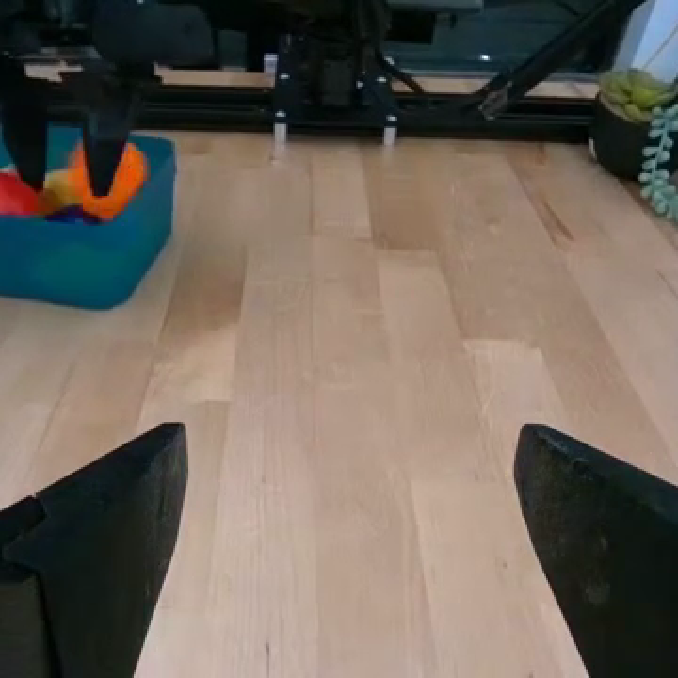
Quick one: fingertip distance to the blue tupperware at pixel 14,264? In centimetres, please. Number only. 33.3
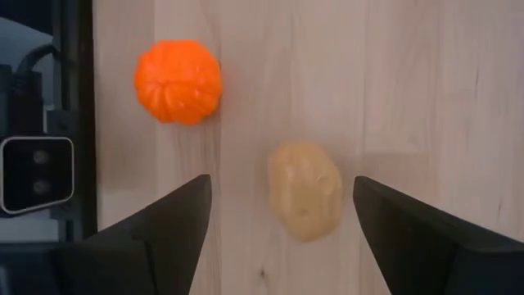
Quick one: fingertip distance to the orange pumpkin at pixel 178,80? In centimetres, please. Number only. 8.9
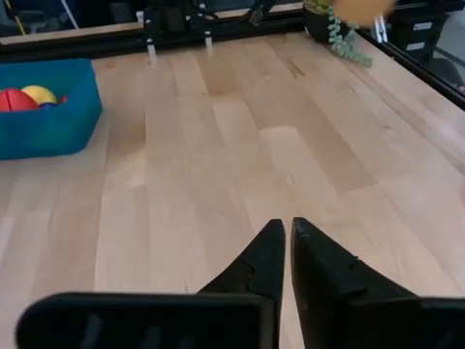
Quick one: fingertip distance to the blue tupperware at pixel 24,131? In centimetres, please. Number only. 36.0
